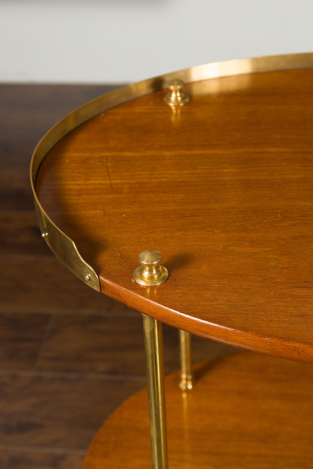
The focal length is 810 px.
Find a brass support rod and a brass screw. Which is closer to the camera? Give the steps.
Brass support rod: pixel (185, 359), depth ~ 116.6 cm
Brass screw: pixel (150, 268), depth ~ 77.5 cm
Comparison: 77.5 < 116.6
Closer to the camera: brass screw
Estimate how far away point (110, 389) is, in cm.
127.6
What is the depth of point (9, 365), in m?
1.320
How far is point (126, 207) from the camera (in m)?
0.857
